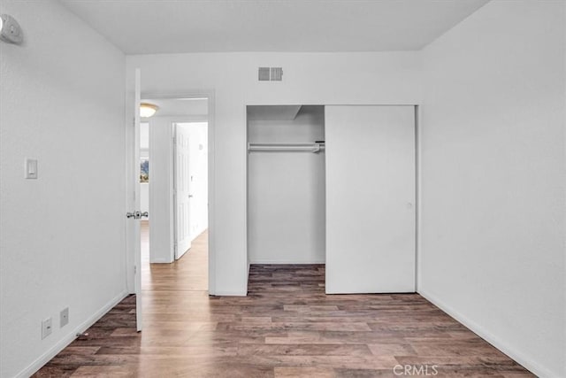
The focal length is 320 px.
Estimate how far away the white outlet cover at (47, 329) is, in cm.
210.7
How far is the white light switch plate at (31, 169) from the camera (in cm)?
199.0
